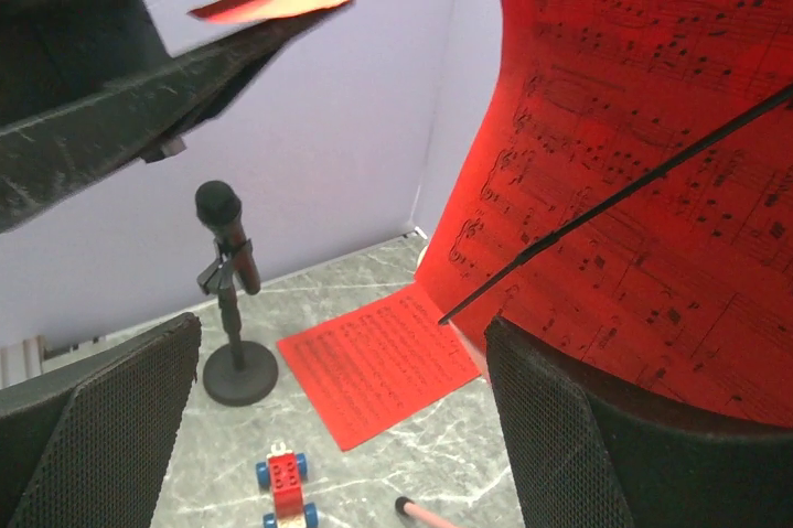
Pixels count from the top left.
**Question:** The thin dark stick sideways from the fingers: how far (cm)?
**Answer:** Right: 11.6 cm

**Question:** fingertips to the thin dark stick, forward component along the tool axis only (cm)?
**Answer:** About 3.8 cm

